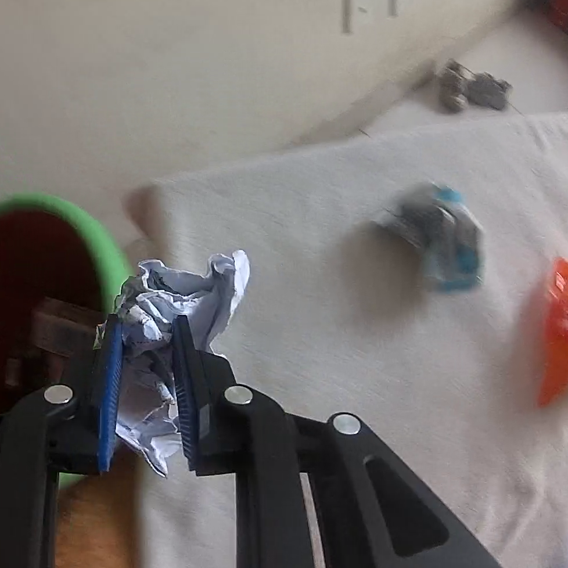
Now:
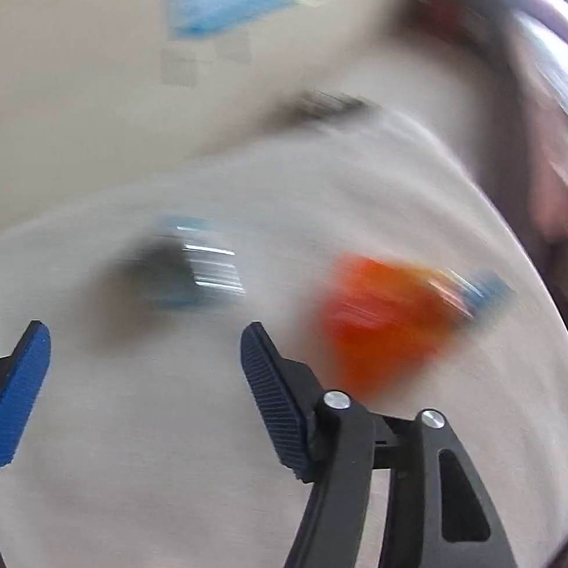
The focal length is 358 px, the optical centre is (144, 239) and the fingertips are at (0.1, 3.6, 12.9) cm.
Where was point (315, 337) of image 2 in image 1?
[528, 333]
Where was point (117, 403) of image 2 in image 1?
[379, 393]
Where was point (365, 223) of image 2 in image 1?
[556, 220]
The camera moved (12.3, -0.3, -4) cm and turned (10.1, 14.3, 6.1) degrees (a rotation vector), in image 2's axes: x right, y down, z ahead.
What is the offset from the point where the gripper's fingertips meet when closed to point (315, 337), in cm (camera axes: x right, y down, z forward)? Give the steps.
In image 1: (528, 333)
Lens distortion: too large to triangulate
Estimated depth: about 22.3 cm
Right of the camera: about 12.0 cm
Down from the camera: about 6.9 cm
Offset = (right, down, depth) - fingertips = (12.0, 6.9, 22.3) - (0.1, 3.6, 12.9) = (11.9, 3.3, 9.4) cm
Between the fingers? no
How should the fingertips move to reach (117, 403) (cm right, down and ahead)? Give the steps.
In image 1: (379, 393)
Lens distortion: too large to triangulate
Estimated depth: about 22.3 cm
Right of the camera: about -1.8 cm
Down from the camera: about 11.0 cm
Offset = (right, down, depth) - fingertips = (-1.8, 11.0, 22.3) - (0.1, 3.6, 12.9) = (-1.9, 7.4, 9.4) cm
Between the fingers? no
